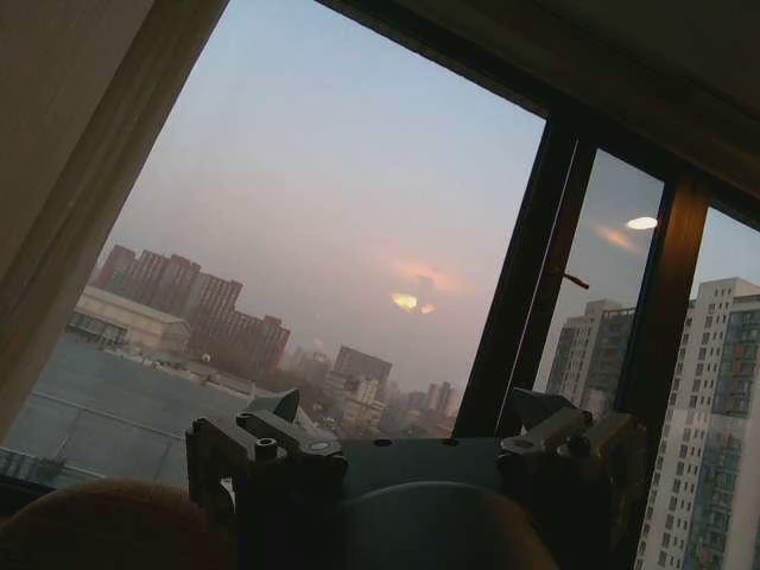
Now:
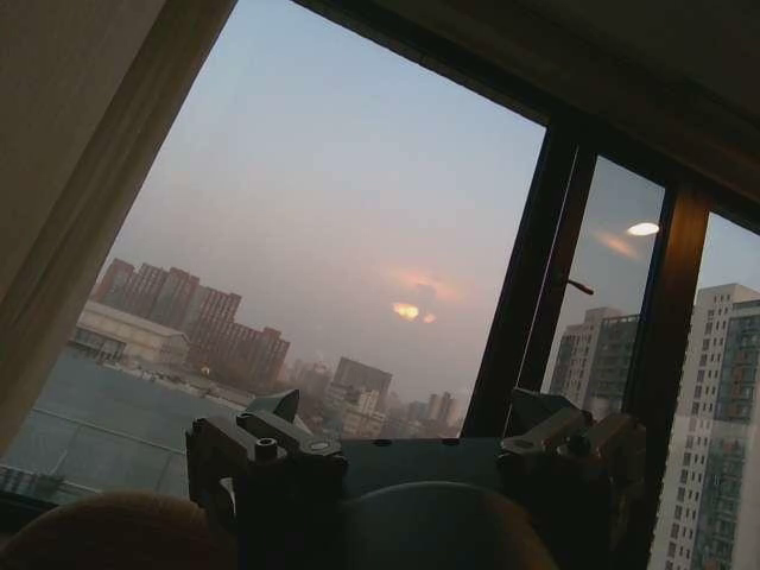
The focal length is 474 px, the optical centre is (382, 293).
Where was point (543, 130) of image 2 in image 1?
[543, 122]
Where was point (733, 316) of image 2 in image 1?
[733, 310]
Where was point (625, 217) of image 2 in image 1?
[623, 211]
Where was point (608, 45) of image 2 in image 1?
[610, 38]
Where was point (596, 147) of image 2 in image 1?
[596, 141]
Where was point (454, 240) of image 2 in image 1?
[453, 231]
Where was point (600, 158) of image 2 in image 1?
[599, 151]
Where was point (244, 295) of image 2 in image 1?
[244, 282]
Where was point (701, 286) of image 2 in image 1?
[702, 280]
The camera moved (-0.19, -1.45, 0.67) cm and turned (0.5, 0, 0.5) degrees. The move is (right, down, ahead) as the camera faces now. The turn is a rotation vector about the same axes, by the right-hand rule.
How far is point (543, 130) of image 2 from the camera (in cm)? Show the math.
Match in image 1: (543, 122)
Lens distortion: small
With the camera's turn undone = (543, 122) rotated by (-0.5, 0, -0.5) degrees = (541, 125)
Disparity in y = 125 - 130 = -5 px, too small to triangulate
Depth by eye: about 135.0 cm
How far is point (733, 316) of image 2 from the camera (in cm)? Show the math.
Match in image 1: (733, 310)
Lens distortion: small
With the camera's turn undone = (733, 310) rotated by (-0.5, 0, -0.5) degrees = (733, 311)
Disparity in y = 311 - 316 = -5 px, too small to triangulate
Depth by eye: about 144.7 cm
